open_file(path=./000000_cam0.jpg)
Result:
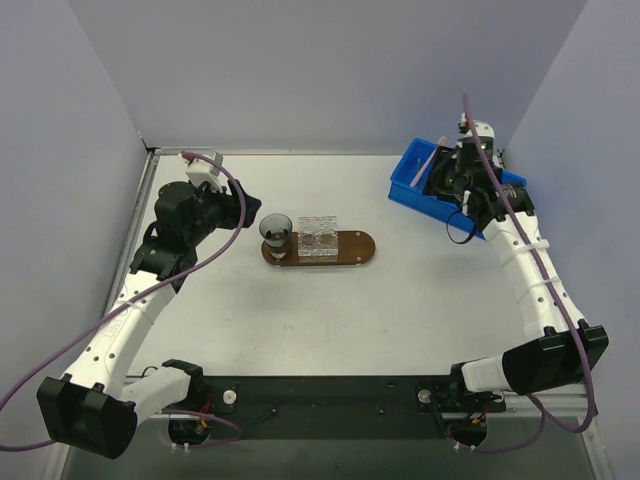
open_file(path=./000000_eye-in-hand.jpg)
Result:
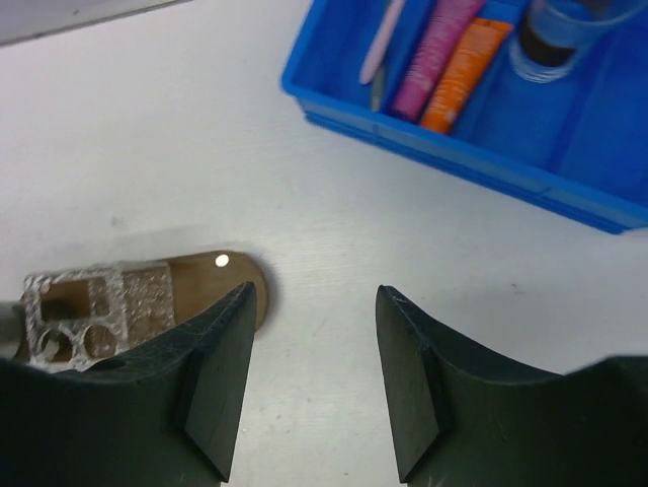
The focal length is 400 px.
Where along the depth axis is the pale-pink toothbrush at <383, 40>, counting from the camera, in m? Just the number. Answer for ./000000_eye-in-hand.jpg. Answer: 0.395
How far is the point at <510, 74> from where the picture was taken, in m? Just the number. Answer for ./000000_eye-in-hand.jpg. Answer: 0.401
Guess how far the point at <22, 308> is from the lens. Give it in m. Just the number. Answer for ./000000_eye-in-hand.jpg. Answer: 0.387
